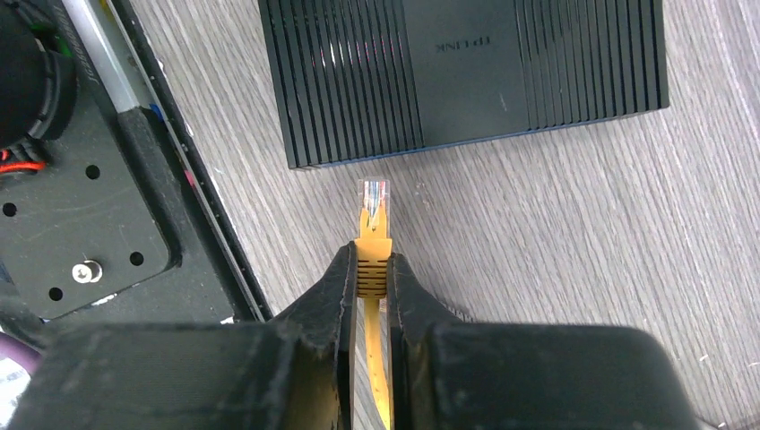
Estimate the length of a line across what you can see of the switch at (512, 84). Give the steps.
Actual size ≈ 14.1 cm
Opposite edges: (276, 84), (667, 84)
Size in the image = 667 - 276 = 391 px
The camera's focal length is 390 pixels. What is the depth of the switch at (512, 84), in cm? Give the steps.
Depth = focal length × actual size / size in the image = 390 × 14.1 / 391 = 14.1 cm
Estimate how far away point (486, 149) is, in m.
0.166
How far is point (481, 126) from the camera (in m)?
0.139
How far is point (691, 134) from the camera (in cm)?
16.4
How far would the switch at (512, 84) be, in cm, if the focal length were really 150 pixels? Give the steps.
Depth = focal length × actual size / size in the image = 150 × 14.1 / 391 = 5.4 cm
